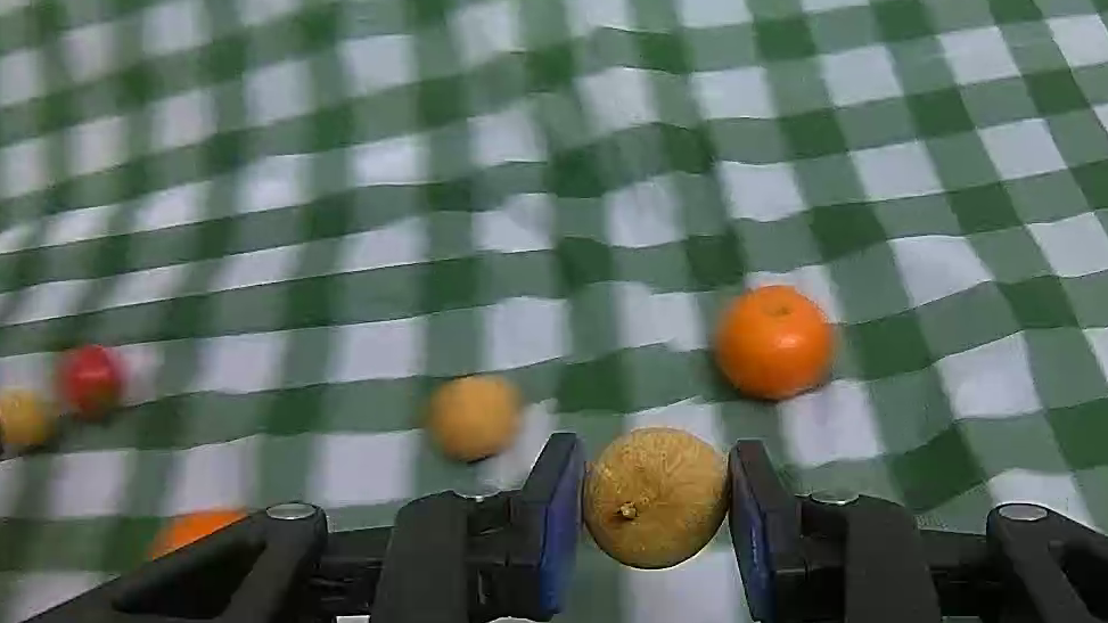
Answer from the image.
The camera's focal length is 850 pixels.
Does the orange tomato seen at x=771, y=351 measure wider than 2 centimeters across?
yes

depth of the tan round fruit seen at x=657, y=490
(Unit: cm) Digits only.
13

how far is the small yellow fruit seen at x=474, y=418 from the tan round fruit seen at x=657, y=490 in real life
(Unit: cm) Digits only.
16

